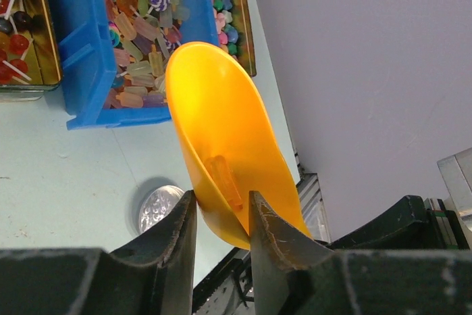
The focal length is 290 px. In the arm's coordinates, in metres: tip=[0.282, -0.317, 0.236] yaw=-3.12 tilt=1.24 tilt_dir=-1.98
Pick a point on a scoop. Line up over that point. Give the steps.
Scoop: at (234, 160)
Where the gripper would land: (53, 203)
Gap right in the image ≈ 0.015 m
Gap up in the image ≈ 0.022 m
Image right, in the arm's axes = (cos(yaw), sin(yaw)) = (cos(-3.12), sin(-3.12)) = (-1.000, -0.022)
Image up, in the arm's axes = (-sin(yaw), cos(yaw)) = (0.022, -1.000)
Move = gap right × image right + gap up × image up = 0.015 × (-1.000, -0.022) + 0.022 × (0.022, -1.000) = (-0.015, -0.022) m
Target = tip + move = (0.282, -0.317) + (-0.015, -0.022) = (0.267, -0.339) m
Length of the move = √((-0.015)² + (-0.022)²) = 0.027 m
Lined up before the move (within 0.02 m)? 0.027 ≥ 0.02, so no
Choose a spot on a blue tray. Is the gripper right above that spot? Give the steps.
Blue tray: at (79, 15)
Where the gripper would land: (53, 203)
Gap right in the image ≈ -0.024 m, after correcting for the viewing angle (in raw pixels, the point is right of the landing spot)
Gap up in the image ≈ 0.158 m
Image right, in the arm's axes = (cos(yaw), sin(yaw)) = (cos(-3.12), sin(-3.12)) = (-1.000, -0.022)
Image up, in the arm's axes = (-sin(yaw), cos(yaw)) = (0.022, -1.000)
Move = gap right × image right + gap up × image up = -0.024 × (-1.000, -0.022) + 0.158 × (0.022, -1.000) = (0.027, -0.157) m
Target = tip + move = (0.282, -0.317) + (0.027, -0.157) = (0.309, -0.474) m
Length of the move = √(0.027² + (-0.157)²) = 0.159 m
Lined up (within 0.02 m)? 0.159 ≥ 0.02, so no
